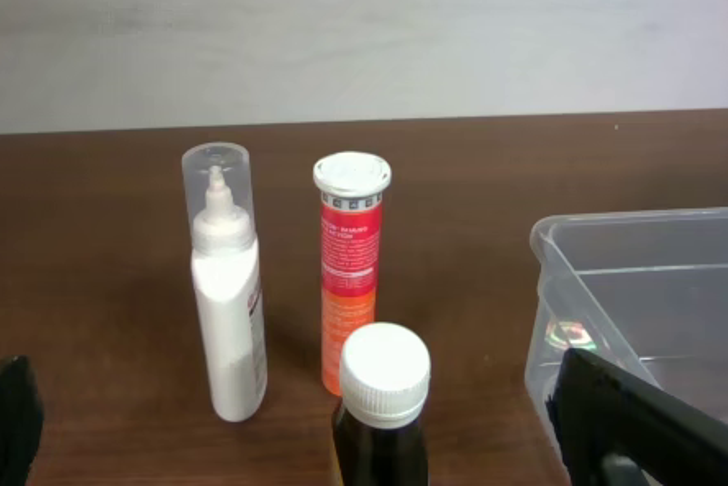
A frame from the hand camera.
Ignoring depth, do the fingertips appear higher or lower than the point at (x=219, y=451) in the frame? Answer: higher
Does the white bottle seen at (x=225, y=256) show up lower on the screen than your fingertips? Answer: nope
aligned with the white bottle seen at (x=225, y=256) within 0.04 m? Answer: nope
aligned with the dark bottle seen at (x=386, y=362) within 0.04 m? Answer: nope
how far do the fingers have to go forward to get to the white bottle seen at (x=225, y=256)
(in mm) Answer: 134
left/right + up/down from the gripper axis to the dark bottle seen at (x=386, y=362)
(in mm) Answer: 29 right, 55 down
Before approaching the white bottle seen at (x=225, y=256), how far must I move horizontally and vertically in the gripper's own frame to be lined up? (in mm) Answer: 34 left, 61 down
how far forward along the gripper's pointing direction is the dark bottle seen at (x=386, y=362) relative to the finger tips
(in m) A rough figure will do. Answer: 0.06
